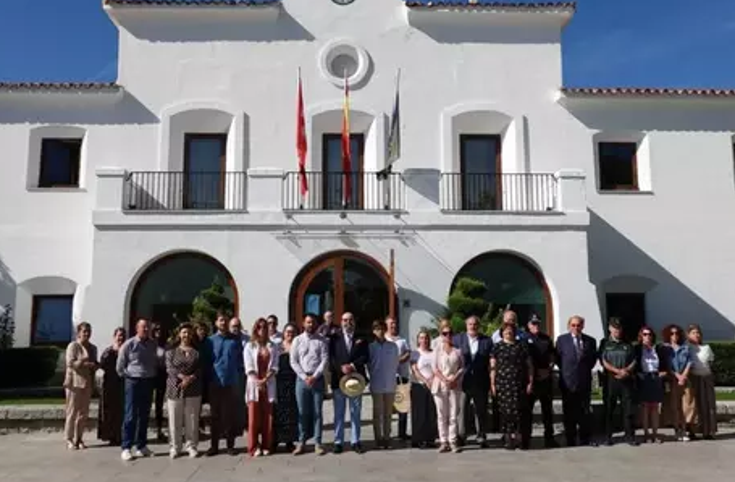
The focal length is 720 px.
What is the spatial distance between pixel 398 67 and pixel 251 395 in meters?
10.6

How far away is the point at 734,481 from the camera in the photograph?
295 inches

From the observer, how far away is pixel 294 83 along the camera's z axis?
1735cm

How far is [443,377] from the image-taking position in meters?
9.46

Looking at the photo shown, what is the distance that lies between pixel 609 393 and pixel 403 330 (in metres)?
5.83

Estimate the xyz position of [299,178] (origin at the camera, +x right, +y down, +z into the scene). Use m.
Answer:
(-1.56, -1.43, 16.41)

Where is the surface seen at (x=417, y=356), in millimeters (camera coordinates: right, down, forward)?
(703, 1624, 10133)

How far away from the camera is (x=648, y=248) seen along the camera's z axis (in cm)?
1709

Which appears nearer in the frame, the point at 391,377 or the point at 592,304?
the point at 391,377

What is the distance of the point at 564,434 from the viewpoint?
10323 mm

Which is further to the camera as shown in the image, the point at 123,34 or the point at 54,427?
the point at 123,34

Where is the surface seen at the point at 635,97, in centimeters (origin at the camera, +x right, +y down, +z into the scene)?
(647, -346, 1732)

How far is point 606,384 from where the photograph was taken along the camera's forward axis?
10136 millimetres

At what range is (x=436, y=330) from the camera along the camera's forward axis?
14982 millimetres

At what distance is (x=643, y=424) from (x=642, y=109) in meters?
9.81

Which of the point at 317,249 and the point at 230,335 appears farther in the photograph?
the point at 317,249

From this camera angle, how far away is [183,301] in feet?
51.6

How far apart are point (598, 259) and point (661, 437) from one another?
7.13 metres

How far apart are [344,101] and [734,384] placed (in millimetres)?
10586

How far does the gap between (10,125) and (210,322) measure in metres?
7.52

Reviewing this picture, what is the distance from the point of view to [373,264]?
15.6m
